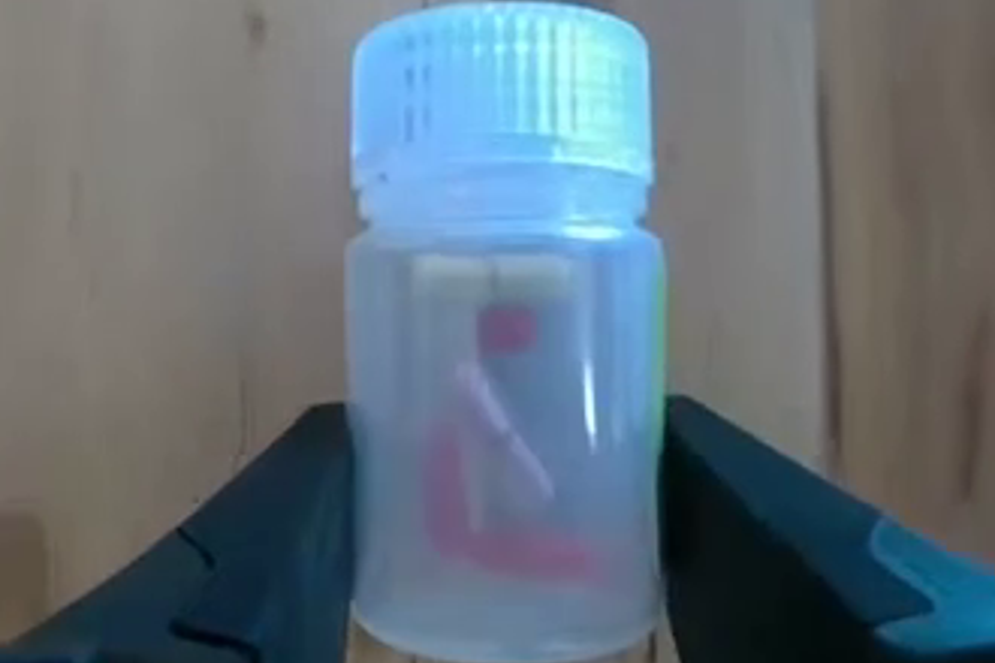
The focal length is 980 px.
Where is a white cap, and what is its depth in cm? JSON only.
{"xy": [495, 82], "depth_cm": 9.2}
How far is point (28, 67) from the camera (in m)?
0.131
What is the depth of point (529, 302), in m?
0.091
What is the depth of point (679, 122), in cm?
13.0
